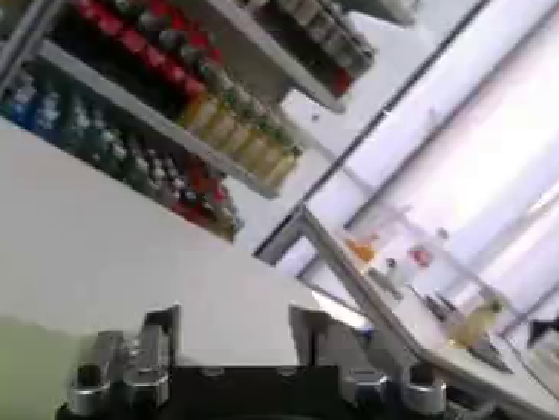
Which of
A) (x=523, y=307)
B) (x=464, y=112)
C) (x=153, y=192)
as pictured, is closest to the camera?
(x=153, y=192)

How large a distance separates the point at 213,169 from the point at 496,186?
2.08 m

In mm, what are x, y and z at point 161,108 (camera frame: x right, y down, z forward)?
(-333, -286, 1381)

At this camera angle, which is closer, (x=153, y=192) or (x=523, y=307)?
(x=153, y=192)

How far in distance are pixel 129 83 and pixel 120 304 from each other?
1.01 meters

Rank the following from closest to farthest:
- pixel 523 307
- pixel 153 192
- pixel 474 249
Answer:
pixel 153 192
pixel 474 249
pixel 523 307

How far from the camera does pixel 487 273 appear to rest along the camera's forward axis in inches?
141.55

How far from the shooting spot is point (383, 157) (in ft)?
9.16

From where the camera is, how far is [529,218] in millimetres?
3459

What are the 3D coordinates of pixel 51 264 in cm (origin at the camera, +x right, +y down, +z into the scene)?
(-18.5, 4.4, 38.9)

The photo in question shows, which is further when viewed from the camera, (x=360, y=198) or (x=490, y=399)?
(x=360, y=198)

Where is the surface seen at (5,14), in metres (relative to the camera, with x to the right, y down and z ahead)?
(-0.603, -0.431, 1.027)

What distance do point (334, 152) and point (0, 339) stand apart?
2356 mm

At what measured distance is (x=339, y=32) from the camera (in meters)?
1.53

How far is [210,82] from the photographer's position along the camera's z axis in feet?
4.68

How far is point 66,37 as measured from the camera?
1.17m

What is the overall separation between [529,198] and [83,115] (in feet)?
9.51

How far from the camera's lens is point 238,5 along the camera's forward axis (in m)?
1.33

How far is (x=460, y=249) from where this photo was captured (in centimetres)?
336.7

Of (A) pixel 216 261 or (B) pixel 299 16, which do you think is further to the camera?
(B) pixel 299 16

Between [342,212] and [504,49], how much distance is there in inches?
45.67

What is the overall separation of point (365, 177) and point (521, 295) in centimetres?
180.0

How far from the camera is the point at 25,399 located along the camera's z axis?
0.900ft
